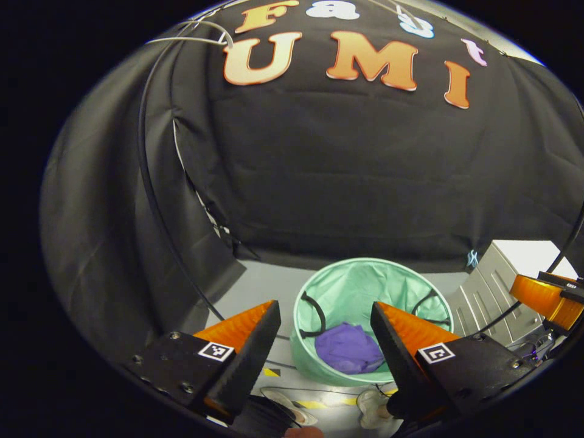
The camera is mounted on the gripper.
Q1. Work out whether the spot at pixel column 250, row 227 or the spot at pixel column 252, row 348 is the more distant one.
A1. spot at pixel column 250, row 227

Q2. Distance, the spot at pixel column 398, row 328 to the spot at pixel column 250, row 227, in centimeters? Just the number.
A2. 90.4

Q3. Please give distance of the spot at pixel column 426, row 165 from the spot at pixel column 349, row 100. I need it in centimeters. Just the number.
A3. 41.3

